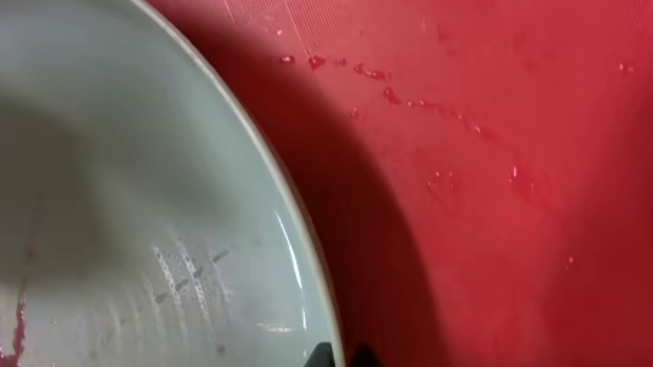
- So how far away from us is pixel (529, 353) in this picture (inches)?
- 4 in
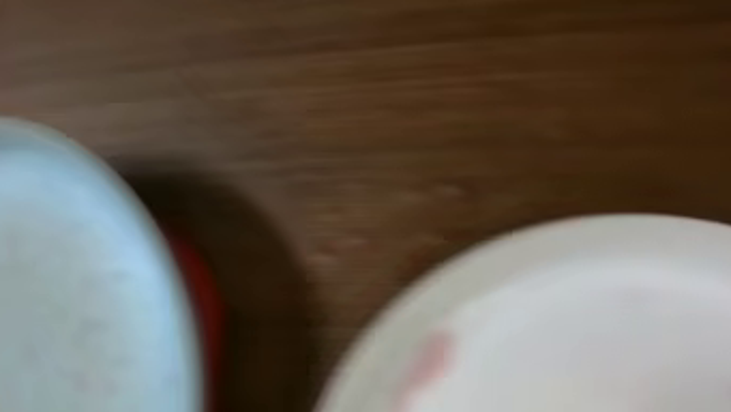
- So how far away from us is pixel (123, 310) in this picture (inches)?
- 10 in
